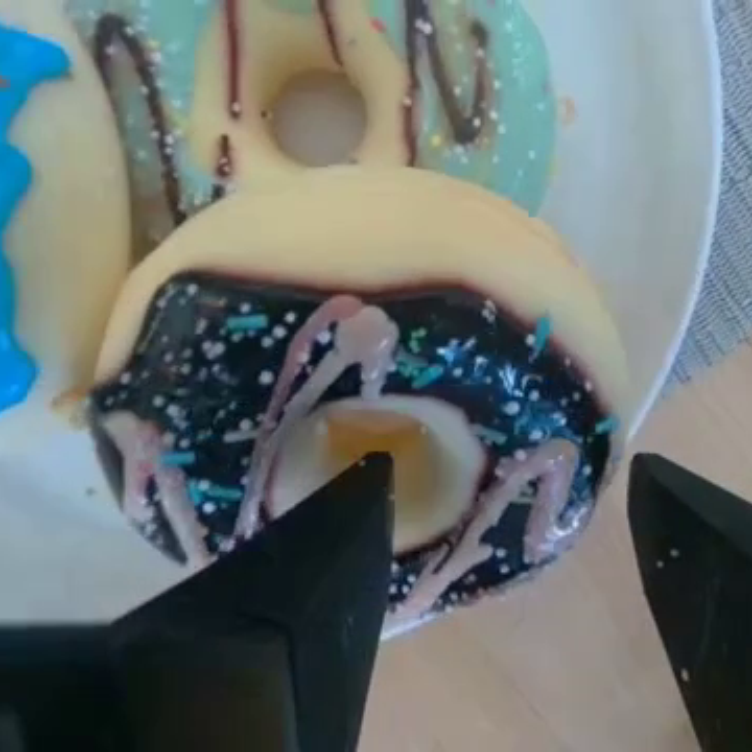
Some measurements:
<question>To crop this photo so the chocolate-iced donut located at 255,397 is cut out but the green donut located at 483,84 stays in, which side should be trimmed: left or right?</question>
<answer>left</answer>
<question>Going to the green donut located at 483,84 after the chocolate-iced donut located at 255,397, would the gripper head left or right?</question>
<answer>right</answer>
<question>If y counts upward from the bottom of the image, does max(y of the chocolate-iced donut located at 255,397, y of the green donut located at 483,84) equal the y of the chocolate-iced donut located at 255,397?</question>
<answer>no</answer>
